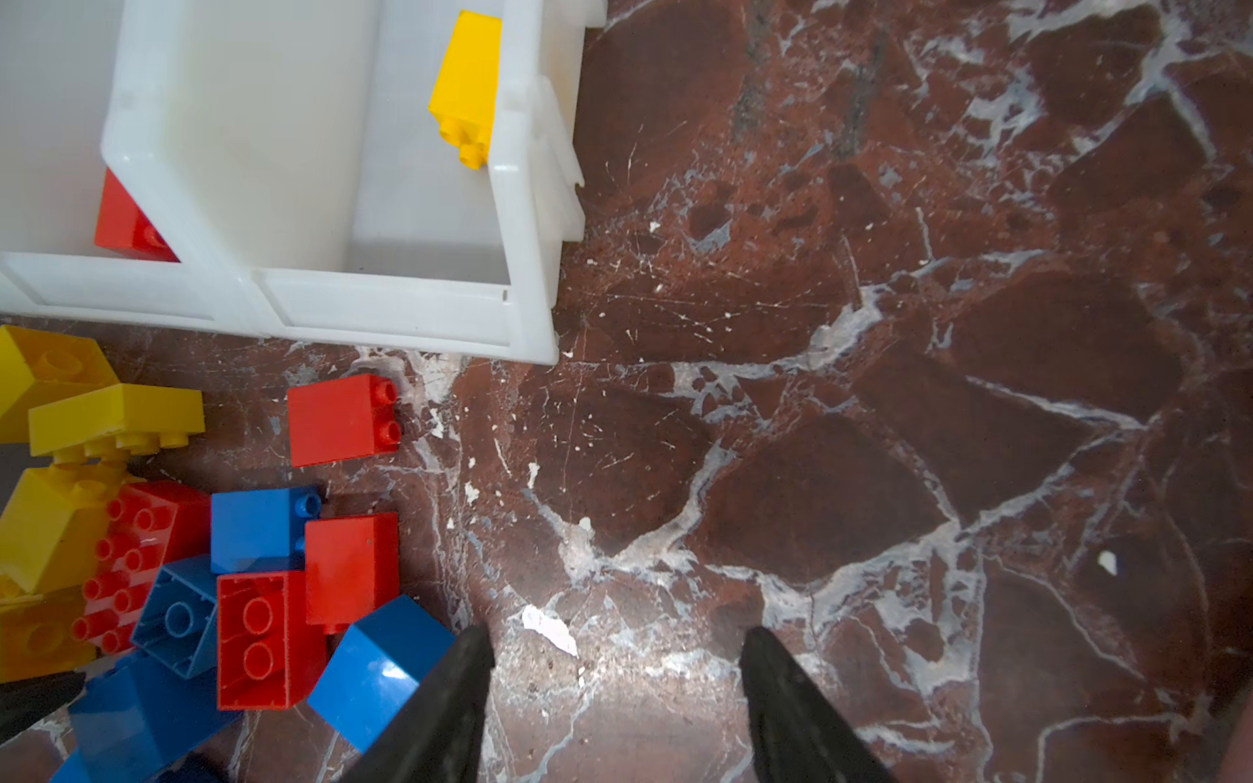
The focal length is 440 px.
Q: After mirroring the image top-to-bottom, which would appear higher, the blue lego near (393, 645) or the yellow brick near (463, 99)? Answer in JSON.
A: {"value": "the blue lego"}
Q: The blue lego near (393, 645) would end up on which side, right or left, if the picture were turned through 360°? Answer in JSON.
A: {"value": "left"}
Q: For the shortest reach from an image edge to the red lego near (341, 414), should the arm enter from the right or left edge? Answer in JSON.
A: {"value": "left"}
